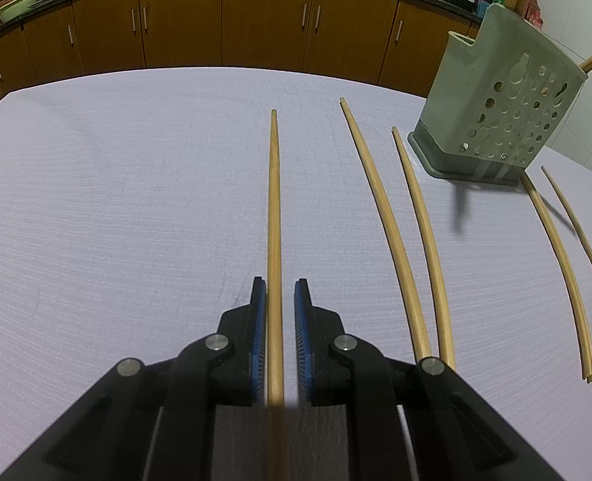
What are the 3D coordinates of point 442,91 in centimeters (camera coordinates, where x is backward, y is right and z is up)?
(-17.7, 11.5, 11.2)

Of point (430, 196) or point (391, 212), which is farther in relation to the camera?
point (430, 196)

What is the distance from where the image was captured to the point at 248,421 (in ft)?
0.324

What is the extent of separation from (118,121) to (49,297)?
0.544 ft

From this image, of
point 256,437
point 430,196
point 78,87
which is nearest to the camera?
point 256,437

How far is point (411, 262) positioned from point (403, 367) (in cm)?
9.2

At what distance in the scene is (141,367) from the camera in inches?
2.55

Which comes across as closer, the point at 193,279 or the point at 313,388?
the point at 313,388

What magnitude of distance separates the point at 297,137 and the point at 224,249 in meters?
0.114

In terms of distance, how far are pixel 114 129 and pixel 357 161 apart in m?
0.202

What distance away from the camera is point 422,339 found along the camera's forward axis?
0.127m

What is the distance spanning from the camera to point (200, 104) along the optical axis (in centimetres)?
22.4

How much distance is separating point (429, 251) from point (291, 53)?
4.172 ft

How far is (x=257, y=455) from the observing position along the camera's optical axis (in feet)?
0.295

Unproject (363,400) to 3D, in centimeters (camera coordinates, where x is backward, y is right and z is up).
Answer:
(-6.0, 1.7, -3.9)

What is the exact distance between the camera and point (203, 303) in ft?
0.416

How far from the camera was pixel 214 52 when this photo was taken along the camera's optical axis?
3.450 feet

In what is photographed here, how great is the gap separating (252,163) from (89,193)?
4.54 inches

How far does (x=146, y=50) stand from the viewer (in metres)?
0.977

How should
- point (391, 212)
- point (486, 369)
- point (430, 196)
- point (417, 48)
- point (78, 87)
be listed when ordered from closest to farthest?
point (486, 369) < point (391, 212) < point (430, 196) < point (78, 87) < point (417, 48)

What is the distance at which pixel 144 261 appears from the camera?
0.438ft

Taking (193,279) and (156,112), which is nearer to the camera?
(193,279)

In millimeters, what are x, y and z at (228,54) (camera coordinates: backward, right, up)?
(-1071, -298, 839)
